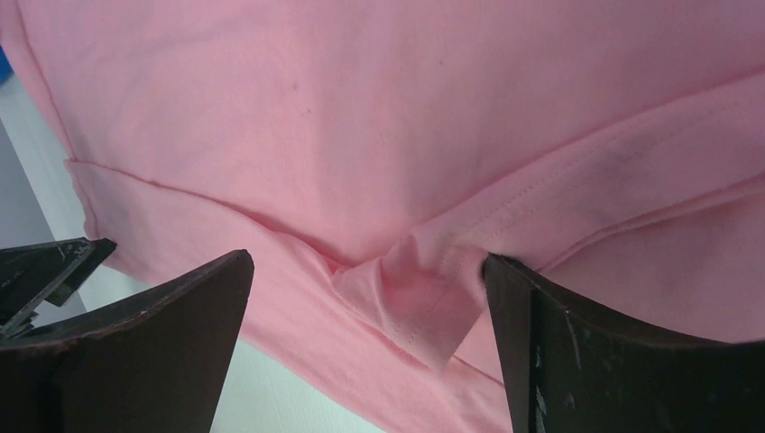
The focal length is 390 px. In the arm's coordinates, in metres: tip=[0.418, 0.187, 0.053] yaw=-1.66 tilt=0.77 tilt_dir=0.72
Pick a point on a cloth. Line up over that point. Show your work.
Cloth: pixel (373, 140)
Going straight down, the gripper lands at: (402, 235)
Gap right in the image ≈ -0.019 m
Gap up in the image ≈ 0.040 m
Image right, in the arm's axes = (cos(yaw), sin(yaw)) = (cos(-1.66), sin(-1.66)) = (-0.089, -0.996)
Image up, in the arm's axes = (-sin(yaw), cos(yaw)) = (0.996, -0.089)
Move = gap right * image right + gap up * image up = -0.019 * (-0.089, -0.996) + 0.040 * (0.996, -0.089) = (0.042, 0.015) m
Goal = tip + move = (0.418, 0.187) + (0.042, 0.015) = (0.460, 0.202) m
Length of the move = sqrt(0.042^2 + 0.015^2) = 0.045 m
Lined up before the move (within 0.02 m)? 0.045 >= 0.02, so no
